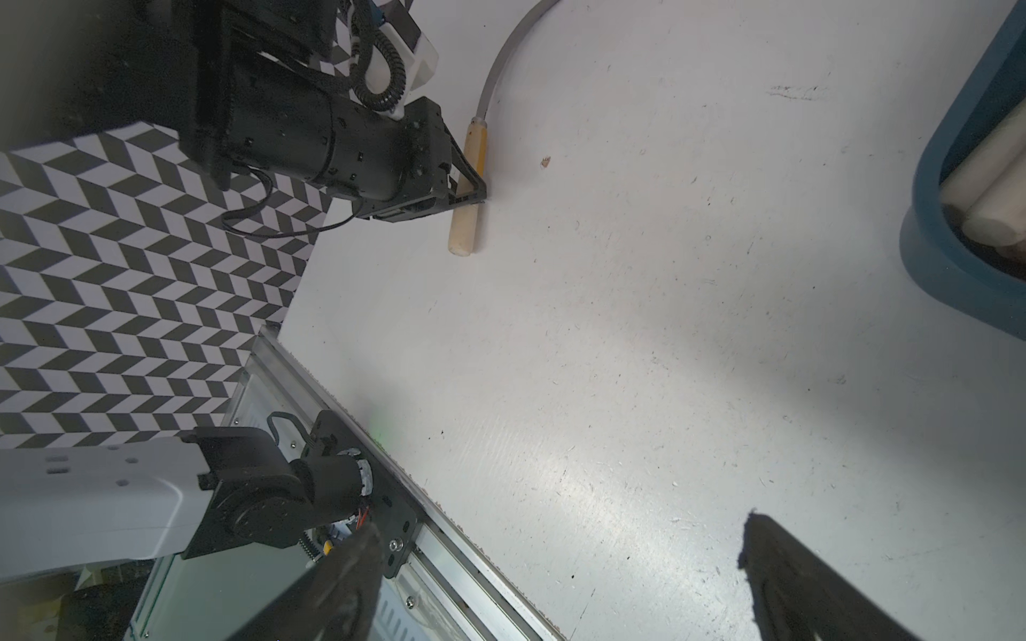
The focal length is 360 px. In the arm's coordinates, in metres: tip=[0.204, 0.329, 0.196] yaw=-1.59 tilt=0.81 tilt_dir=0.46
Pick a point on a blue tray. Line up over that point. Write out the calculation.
Blue tray: at (935, 259)
Going straight down, the gripper lands at: (648, 463)
Error right in the image: about 0.141 m
Error up in the image: about 0.097 m
Image right, in the arm's axes = (cos(yaw), sin(yaw)) = (cos(-1.59), sin(-1.59)) = (-0.019, -1.000)
Image up, in the arm's axes = (-sin(yaw), cos(yaw)) = (1.000, -0.019)
Move = error right * image right + error up * image up = 0.141 * (-0.019, -1.000) + 0.097 * (1.000, -0.019) = (0.094, -0.143) m
Goal = tip + move = (0.204, 0.329) + (0.094, -0.143) = (0.298, 0.186) m
Distance to move = sqrt(0.094^2 + (-0.143)^2) = 0.171 m
Lined up to begin with (within 0.02 m)? 0.171 >= 0.02, so no
